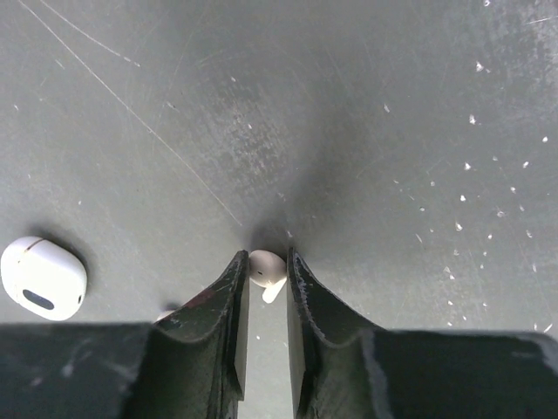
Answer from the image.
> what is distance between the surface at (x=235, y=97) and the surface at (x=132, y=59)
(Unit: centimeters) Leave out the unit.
4.0
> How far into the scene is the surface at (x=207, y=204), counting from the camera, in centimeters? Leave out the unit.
14.8
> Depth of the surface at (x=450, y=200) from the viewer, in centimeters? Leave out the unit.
11.7
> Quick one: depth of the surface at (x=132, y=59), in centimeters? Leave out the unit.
12.1
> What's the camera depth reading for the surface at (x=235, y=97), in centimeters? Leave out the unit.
11.8
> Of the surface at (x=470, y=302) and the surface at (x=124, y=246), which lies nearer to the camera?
surface at (x=470, y=302)
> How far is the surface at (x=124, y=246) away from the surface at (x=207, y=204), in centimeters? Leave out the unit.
6.4
